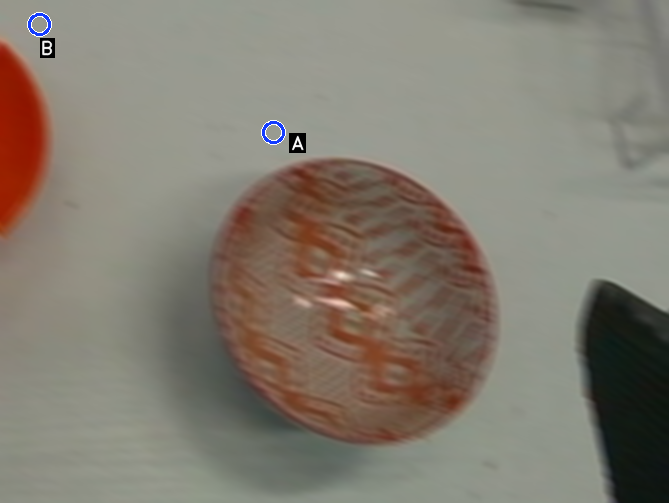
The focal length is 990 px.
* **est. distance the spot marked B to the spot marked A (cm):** 11.9
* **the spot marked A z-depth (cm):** 46.4
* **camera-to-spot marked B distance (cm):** 44.3
